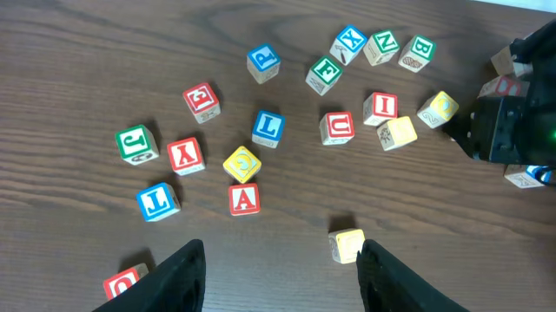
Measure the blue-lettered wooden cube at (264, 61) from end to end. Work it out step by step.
Real size ≈ 3.9 cm
Opposite edges: (249, 72), (276, 54)
Size in pixels = √((276 - 249)² + (72 - 54)²) = 32 px
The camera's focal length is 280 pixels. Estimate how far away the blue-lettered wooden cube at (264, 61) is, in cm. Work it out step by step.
Distance from the camera = focal length · real size / size in pixels = 280 · 3.9 / 32 = 34.1 cm
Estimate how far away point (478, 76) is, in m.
0.396
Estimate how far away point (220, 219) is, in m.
0.311
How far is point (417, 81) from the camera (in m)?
0.382
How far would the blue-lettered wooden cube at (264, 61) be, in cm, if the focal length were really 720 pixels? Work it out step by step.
Distance from the camera = focal length · real size / size in pixels = 720 · 3.9 / 32 = 87.8 cm
